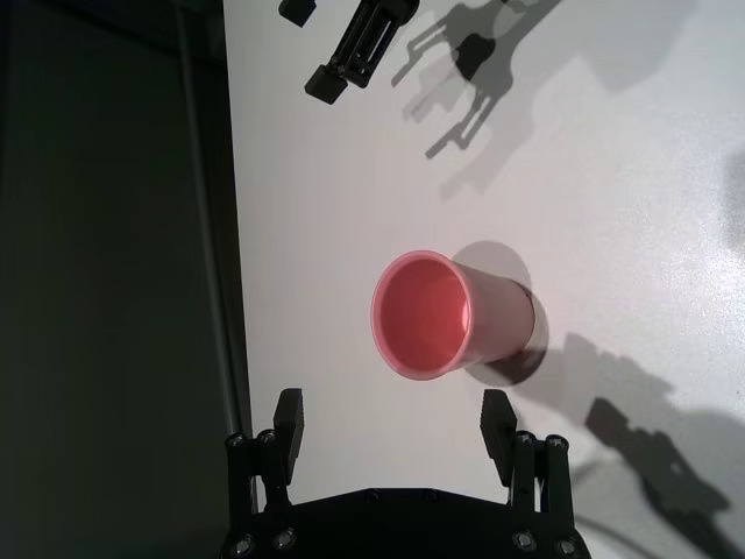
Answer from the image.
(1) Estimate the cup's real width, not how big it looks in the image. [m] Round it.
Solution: Approximately 0.06 m.
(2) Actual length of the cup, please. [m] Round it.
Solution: 0.09 m or so.
